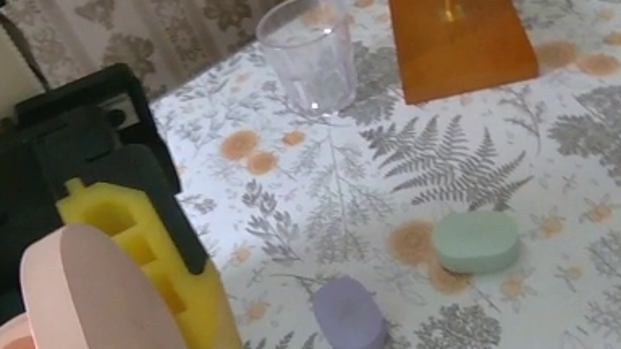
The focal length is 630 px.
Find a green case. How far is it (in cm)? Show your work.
Position in the image: (476, 243)
Edge pixels: (432, 243), (519, 243)
Apparent size = 519 − 432 = 87 px
Physical size ≈ 5.8 cm
Distance from the camera = focal length × physical size ÷ apparent size = 630 × 5.8 ÷ 87 = 42.0 cm
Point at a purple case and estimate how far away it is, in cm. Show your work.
Position in the image: (348, 322)
Edge pixels: (323, 333), (378, 306)
Apparent size = √((378 − 323)² + (333 − 306)²) = 61 px
Physical size ≈ 4.1 cm
Distance from the camera = focal length × physical size ÷ apparent size = 630 × 4.1 ÷ 61 = 42.3 cm
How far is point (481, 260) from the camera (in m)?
0.428
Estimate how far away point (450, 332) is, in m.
0.421
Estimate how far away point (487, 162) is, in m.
0.512
